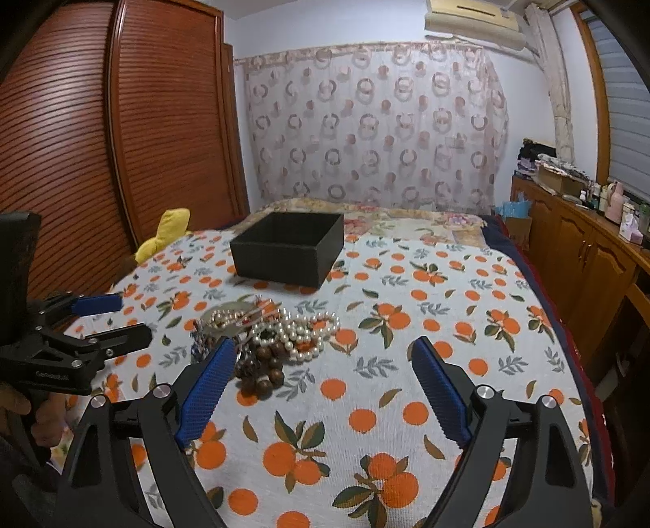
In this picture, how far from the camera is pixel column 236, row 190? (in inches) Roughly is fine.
Close to 54 inches.
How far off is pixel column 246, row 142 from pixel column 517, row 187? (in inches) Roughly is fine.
Close to 97 inches.
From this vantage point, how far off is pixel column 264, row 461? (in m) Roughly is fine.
0.14 metres from the camera.
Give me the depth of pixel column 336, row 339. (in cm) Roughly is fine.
The camera is 24 centimetres from pixel column 336, row 339.
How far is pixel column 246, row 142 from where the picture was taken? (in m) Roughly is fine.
It's about 2.06 metres away.
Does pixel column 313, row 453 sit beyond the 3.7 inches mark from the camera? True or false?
true
